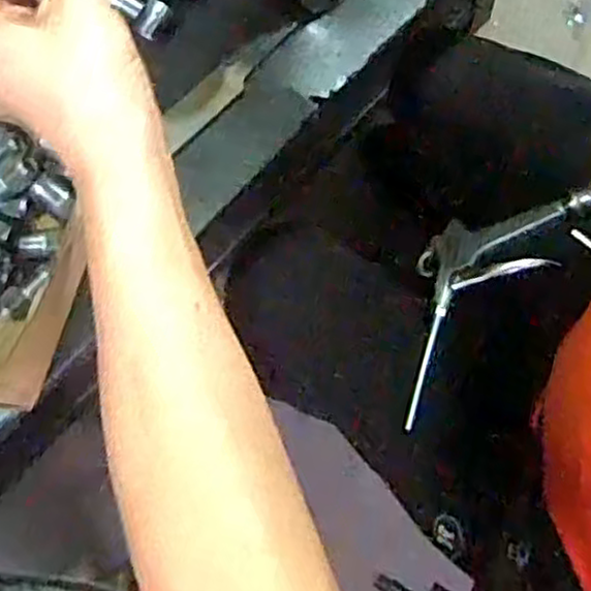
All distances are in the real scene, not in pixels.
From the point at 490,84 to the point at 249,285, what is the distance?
0.259m

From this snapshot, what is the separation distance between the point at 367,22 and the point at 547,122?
19.1cm

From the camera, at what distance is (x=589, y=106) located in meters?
0.570

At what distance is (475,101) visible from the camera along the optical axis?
58.4cm

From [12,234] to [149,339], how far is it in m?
0.199

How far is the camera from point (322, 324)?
0.608 m

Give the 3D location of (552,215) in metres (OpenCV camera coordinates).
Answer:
(0.200, -0.063, 0.553)

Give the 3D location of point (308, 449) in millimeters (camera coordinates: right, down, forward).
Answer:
(14, 110, 599)

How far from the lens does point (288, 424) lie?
60.6 centimetres

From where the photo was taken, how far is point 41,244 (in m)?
0.451

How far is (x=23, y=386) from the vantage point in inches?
17.23

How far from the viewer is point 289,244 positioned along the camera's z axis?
622 millimetres

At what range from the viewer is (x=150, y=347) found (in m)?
0.298

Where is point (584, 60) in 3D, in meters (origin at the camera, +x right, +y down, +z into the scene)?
(0.468, -0.378, 1.101)

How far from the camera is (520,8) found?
3.583 ft

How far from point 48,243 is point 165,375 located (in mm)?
193
